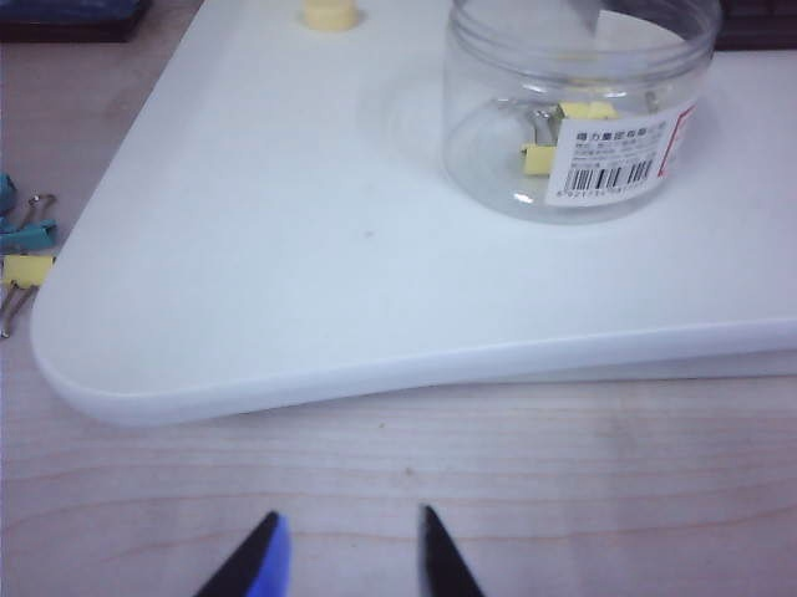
Query: Distance from the end of the fingers to the small yellow binder clip at 26,273, please.
[1] 17.6 inches
[2] 10.4 inches
Result: [2]
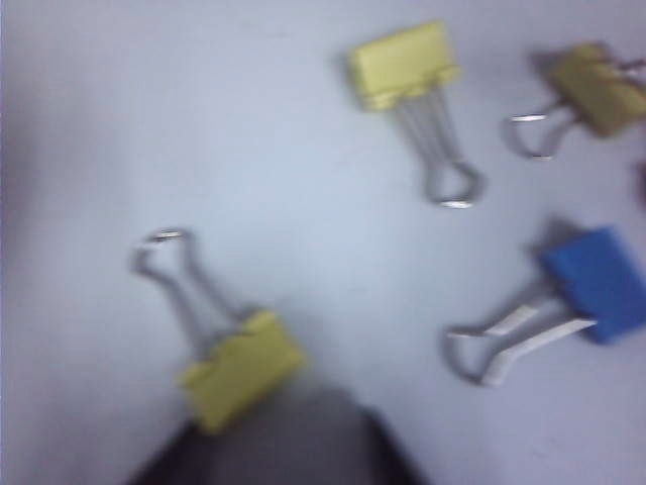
Query: Distance from the end of the fingers to the yellow binder clip at 400,70, please.
[1] 7.4 inches
[2] 15.9 inches
[3] 3.4 inches
Result: [3]
